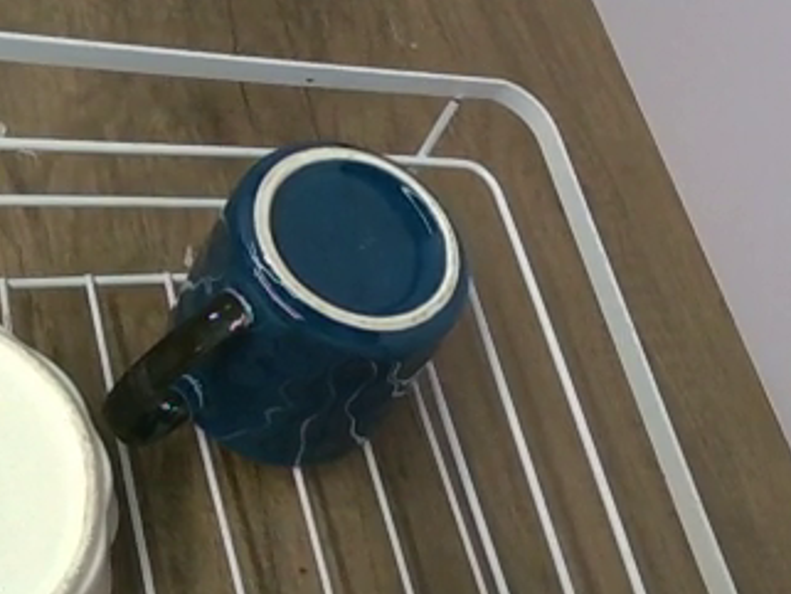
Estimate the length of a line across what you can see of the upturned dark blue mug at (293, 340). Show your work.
True size ≈ 11.5 cm
Edges: (228, 449), (400, 167)
Apparent size = √((400 - 228)² + (449 - 167)²) = 330 px
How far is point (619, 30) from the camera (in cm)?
60.9
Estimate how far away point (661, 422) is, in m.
0.31
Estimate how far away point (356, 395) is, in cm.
31.5
